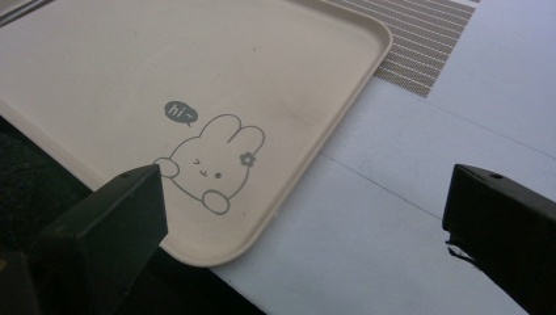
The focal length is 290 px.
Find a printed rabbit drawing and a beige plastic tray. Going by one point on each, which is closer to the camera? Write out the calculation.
Printed rabbit drawing: pixel (209, 163), depth ≈ 20.5 cm
Beige plastic tray: pixel (205, 87), depth ≈ 24.4 cm
Depths: 20.5 < 24.4
Closer to the camera: printed rabbit drawing
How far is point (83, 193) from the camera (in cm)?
19.6
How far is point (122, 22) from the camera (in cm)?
29.4
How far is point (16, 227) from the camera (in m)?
0.181
